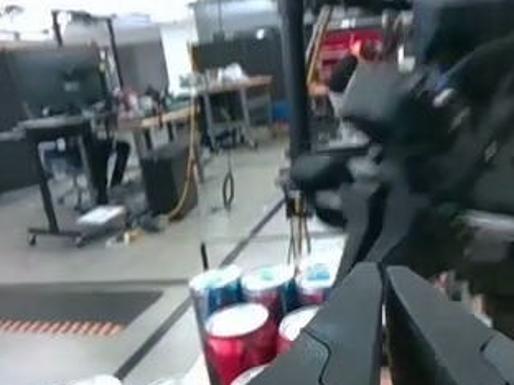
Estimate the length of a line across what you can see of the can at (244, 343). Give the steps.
Actual span ≈ 5.7 cm
Opposite edges: (206, 352), (273, 337)
Span in pixels = sqrt((273 - 206)^2 + (352 - 337)^2) = 69 px
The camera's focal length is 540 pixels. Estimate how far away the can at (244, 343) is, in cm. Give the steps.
Distance from the camera = focal length * actual span / span in pixels = 540 * 5.7 / 69 = 44.6 cm
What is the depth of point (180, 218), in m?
4.494
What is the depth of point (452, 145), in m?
0.310
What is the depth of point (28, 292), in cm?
329.5
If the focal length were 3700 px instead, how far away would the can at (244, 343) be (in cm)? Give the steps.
Distance from the camera = focal length * actual span / span in pixels = 3700 * 5.7 / 69 = 305.7 cm
